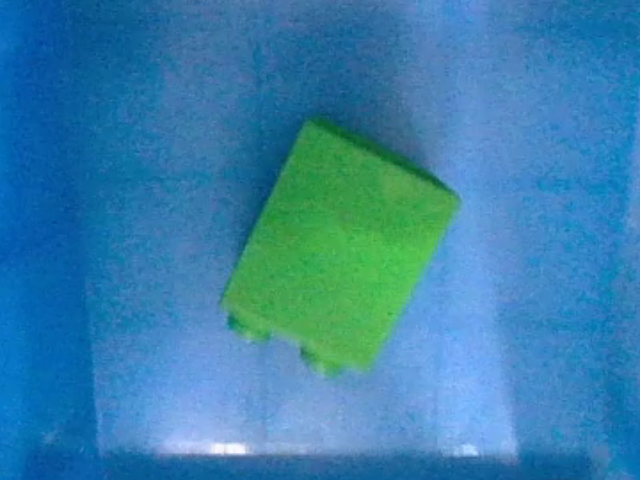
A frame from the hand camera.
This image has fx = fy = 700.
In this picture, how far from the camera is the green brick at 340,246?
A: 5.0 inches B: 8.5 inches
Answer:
A: 5.0 inches
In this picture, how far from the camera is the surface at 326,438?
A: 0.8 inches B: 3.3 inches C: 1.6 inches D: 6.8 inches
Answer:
D: 6.8 inches
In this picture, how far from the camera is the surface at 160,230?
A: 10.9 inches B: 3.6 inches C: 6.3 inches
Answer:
C: 6.3 inches
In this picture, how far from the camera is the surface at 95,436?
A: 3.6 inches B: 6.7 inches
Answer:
B: 6.7 inches
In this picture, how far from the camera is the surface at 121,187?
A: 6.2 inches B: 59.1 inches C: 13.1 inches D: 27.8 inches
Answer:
A: 6.2 inches
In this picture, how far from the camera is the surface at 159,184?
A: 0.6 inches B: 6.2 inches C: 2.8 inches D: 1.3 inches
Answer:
B: 6.2 inches
